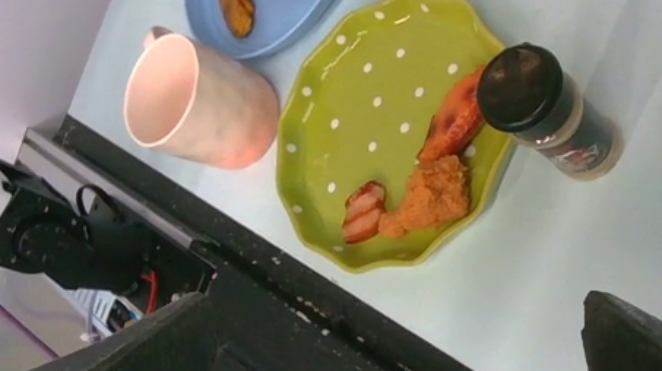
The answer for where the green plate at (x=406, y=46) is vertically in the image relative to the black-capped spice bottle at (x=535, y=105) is up.
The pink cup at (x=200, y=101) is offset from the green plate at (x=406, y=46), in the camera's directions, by 5.8 in left, 1.5 in down and 0.1 in forward.
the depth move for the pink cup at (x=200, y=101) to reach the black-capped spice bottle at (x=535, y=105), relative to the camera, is closer
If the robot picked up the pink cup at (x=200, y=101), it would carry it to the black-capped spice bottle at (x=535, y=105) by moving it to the right in the frame.
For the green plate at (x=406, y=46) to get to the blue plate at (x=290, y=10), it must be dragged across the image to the left.
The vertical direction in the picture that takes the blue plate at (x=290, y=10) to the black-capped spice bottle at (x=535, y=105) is down.
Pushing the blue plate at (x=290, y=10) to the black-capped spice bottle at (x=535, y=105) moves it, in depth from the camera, closer
